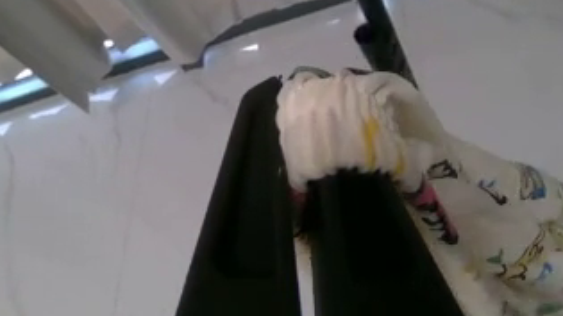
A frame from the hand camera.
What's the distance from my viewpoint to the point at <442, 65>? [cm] 137.1 cm
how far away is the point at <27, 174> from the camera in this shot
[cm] 180.3 cm
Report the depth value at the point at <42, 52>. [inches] 62.1 in
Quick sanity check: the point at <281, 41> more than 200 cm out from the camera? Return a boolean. false
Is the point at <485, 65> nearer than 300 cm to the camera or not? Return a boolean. true
